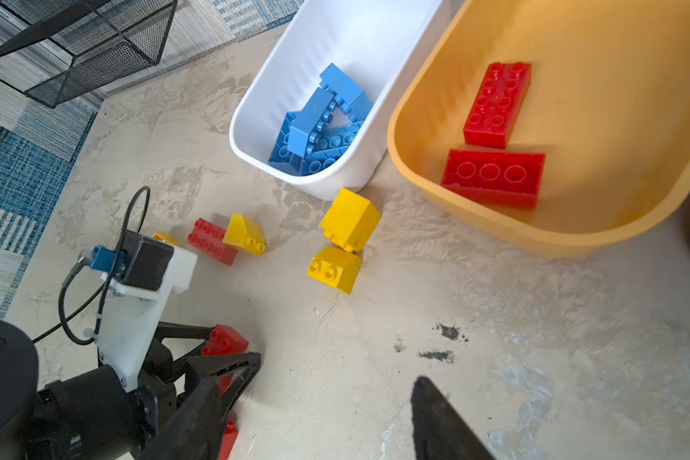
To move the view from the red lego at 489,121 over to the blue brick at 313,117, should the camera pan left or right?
left
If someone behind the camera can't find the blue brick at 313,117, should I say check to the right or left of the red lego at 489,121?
left
